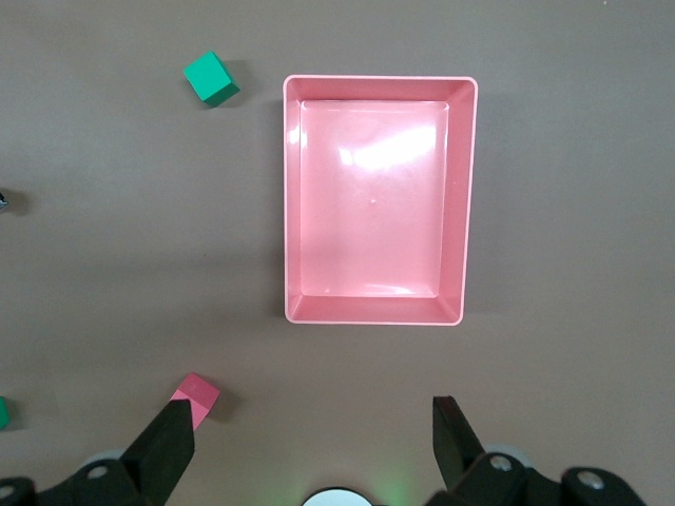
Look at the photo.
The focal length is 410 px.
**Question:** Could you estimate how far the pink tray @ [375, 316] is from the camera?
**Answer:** about 57.2 centimetres

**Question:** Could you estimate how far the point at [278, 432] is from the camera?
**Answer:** about 70.0 centimetres

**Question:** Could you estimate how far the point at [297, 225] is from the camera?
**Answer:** about 61.0 centimetres

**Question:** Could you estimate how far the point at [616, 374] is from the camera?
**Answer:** about 66.9 centimetres

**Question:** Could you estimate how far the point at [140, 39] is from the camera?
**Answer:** about 58.4 centimetres

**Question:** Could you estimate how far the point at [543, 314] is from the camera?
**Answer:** about 65.2 centimetres

